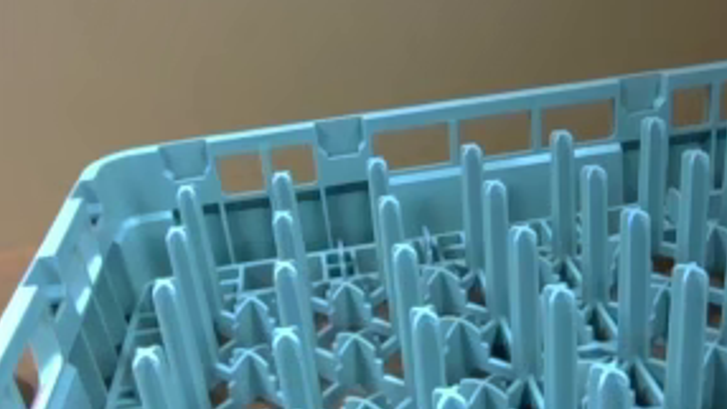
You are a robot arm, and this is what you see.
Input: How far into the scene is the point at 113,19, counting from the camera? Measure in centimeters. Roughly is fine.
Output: 56
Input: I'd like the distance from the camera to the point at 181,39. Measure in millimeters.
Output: 573
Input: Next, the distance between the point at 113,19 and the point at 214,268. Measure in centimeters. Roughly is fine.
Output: 20
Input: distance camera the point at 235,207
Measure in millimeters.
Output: 486
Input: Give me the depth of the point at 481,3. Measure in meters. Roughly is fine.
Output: 0.59
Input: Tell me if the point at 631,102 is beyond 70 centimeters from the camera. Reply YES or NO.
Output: NO
